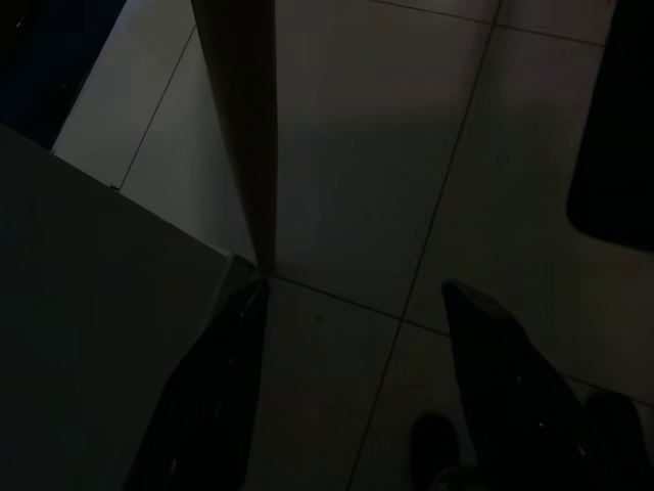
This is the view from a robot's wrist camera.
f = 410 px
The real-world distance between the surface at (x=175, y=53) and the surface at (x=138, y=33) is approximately 11.3 centimetres.
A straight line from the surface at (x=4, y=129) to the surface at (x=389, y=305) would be 56.1 centimetres long.
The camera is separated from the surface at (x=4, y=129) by 26.2 centimetres.
